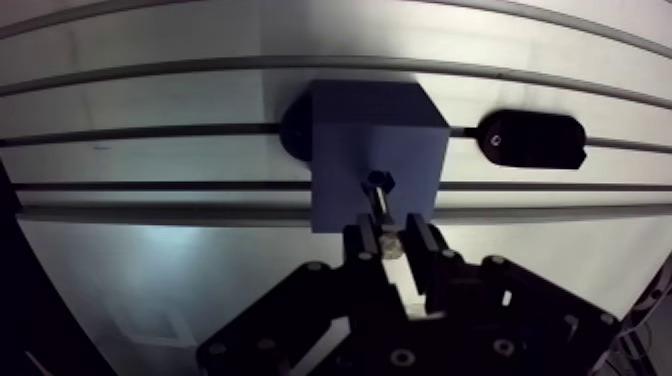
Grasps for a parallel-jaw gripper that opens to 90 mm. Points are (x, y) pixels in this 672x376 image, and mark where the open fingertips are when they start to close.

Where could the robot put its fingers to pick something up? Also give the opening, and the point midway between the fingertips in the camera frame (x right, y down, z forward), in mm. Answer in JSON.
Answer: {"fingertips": [[521, 178], [551, 92]], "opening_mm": 79, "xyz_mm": [171, -44, 268]}

